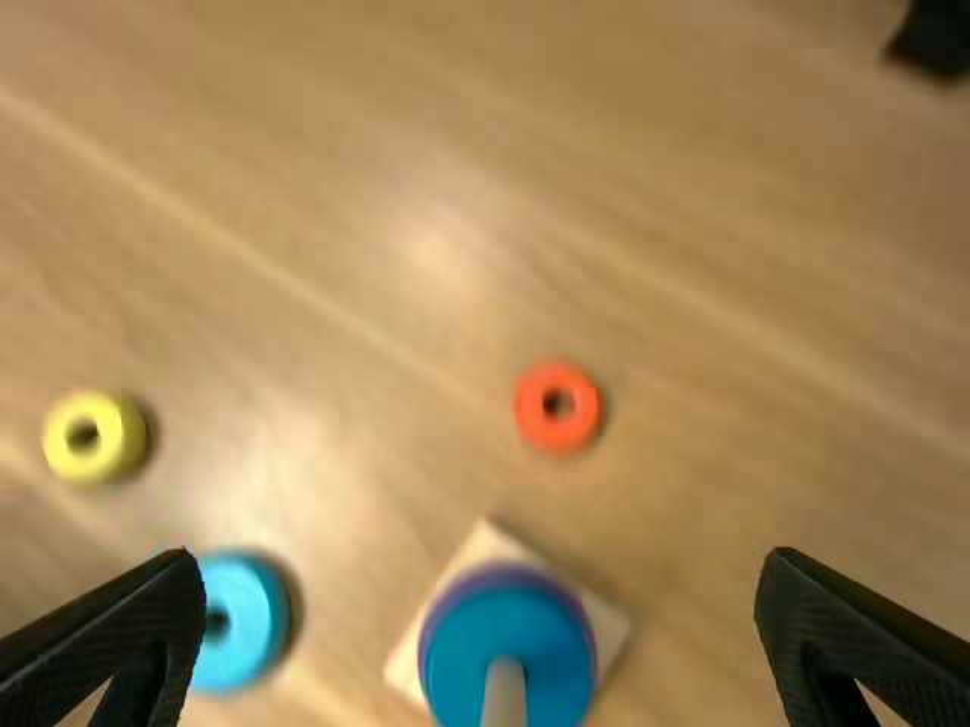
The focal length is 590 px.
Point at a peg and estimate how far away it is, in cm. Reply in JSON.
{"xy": [503, 692], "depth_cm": 19.8}
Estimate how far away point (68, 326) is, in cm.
32.9
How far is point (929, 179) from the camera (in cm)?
32.2
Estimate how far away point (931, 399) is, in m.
0.298
